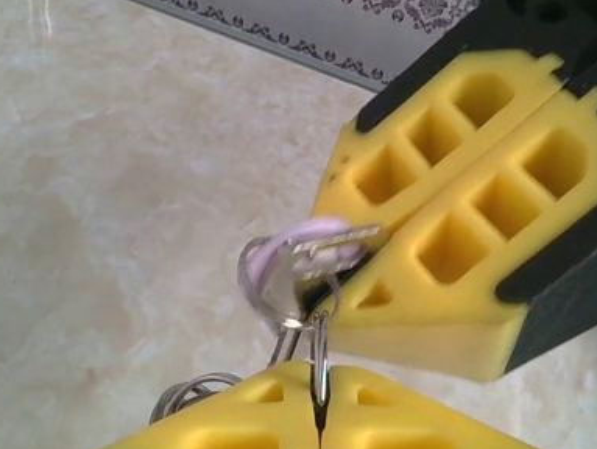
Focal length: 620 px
[request] Which is at less depth: the spot at pixel (x=28, y=139) or the spot at pixel (x=563, y=84)?
[reply] the spot at pixel (x=563, y=84)
[request] How far is it from the spot at pixel (x=541, y=258) over to the spot at pixel (x=28, y=139)? [inches]
[reply] 18.6 inches
[request] Let me know the depth of the spot at pixel (x=483, y=141). [inches]
[reply] 4.2 inches
[request] Which is nearer in depth, the spot at pixel (x=541, y=258) or the spot at pixel (x=159, y=226)?
[reply] the spot at pixel (x=541, y=258)
[request] What's the depth of the spot at pixel (x=91, y=155) in this frame? [inches]
[reply] 19.3 inches
[request] How far off is the spot at pixel (x=401, y=242) from whoever took this picture? [inches]
[reply] 4.3 inches
[request] I want to know how far the spot at pixel (x=483, y=141) is from the spot at pixel (x=91, y=155). [inches]
[reply] 17.1 inches
[request] If I drew a straight line from the spot at pixel (x=401, y=242) to the spot at pixel (x=159, y=226), how long would it be? [inches]
[reply] 14.6 inches
